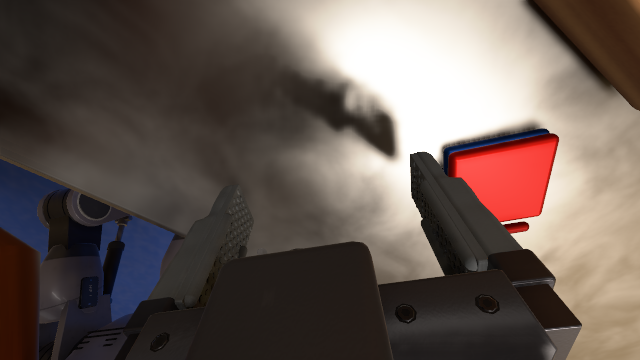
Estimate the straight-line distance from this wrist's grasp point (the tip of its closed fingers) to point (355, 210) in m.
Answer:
0.05

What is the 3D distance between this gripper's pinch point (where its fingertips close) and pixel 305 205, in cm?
4.1

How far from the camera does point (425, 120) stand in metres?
0.16

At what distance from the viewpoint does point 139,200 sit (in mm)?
193

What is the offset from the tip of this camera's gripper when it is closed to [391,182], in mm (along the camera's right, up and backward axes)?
(44, 4, -26)

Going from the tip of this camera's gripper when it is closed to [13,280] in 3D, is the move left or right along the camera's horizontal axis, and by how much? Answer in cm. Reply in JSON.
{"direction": "left", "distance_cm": 11.7}

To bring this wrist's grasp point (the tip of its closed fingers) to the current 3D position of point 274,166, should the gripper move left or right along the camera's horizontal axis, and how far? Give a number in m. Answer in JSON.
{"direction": "left", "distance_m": 0.033}

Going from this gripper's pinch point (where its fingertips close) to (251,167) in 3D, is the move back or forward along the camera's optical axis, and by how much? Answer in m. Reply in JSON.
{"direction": "forward", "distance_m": 0.021}

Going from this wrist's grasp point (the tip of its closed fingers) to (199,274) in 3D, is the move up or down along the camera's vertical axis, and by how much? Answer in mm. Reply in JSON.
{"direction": "down", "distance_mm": 29}

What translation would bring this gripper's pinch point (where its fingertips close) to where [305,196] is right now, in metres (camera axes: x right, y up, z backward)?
(-0.014, -0.006, -0.032)

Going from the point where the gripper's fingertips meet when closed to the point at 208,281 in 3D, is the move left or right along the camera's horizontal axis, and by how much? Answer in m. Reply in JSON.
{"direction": "left", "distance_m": 0.047}

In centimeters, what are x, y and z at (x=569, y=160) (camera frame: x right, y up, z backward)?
(15.9, 1.2, -17.5)

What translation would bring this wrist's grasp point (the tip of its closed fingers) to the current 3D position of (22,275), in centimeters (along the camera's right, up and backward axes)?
(-11.7, -3.1, 5.3)

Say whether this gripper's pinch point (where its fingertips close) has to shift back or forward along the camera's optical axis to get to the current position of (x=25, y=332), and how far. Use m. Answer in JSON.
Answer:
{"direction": "back", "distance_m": 0.064}

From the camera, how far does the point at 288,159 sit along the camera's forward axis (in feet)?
0.58

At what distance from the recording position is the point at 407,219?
0.20 meters

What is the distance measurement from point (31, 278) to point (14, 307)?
0.50 inches

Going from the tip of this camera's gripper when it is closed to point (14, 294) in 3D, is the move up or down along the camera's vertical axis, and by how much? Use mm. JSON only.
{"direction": "down", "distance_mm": 36}

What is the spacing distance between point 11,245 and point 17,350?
4.3 cm
